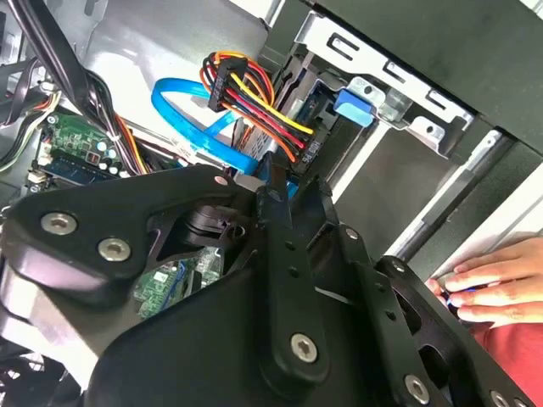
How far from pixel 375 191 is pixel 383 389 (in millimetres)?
186

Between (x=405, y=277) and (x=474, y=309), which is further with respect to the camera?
(x=474, y=309)

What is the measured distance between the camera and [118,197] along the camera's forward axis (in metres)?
0.08

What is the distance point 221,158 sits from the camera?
6.01 inches

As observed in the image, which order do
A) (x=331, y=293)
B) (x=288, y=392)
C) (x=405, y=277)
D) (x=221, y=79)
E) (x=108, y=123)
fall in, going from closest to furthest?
(x=288, y=392) → (x=331, y=293) → (x=405, y=277) → (x=221, y=79) → (x=108, y=123)

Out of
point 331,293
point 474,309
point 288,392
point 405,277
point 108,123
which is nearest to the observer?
point 288,392

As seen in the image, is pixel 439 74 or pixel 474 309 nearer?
pixel 439 74

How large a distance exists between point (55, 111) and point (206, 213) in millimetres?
251

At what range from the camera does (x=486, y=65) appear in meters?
0.12

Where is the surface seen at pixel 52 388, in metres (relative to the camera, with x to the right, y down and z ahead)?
(-0.203, 0.175, 0.309)

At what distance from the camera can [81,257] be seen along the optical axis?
0.06 meters

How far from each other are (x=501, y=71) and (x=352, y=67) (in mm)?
57

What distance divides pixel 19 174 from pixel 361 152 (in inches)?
12.32

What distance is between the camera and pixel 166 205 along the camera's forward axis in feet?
0.29

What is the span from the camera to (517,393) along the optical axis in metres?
0.08

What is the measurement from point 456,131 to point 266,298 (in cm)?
12.2

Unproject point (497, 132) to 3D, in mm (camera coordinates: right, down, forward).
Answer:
(99, -30, 145)

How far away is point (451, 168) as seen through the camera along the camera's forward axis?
16.0 centimetres

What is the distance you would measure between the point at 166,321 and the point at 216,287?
0.02 m

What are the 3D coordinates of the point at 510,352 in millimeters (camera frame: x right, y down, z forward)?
(414, 261, 572)

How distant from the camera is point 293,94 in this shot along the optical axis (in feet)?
0.57

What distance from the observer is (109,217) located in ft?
0.25

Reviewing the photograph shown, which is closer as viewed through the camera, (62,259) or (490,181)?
(62,259)
